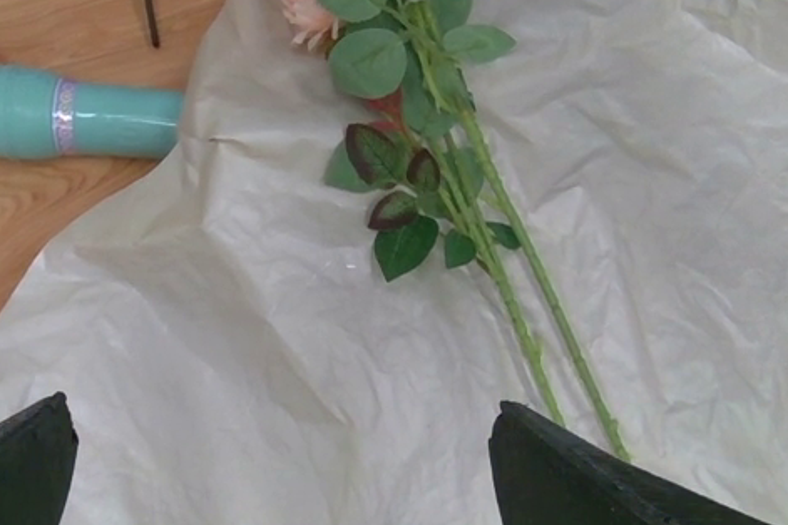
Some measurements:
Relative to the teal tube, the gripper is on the right.
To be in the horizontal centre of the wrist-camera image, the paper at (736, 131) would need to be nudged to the left.
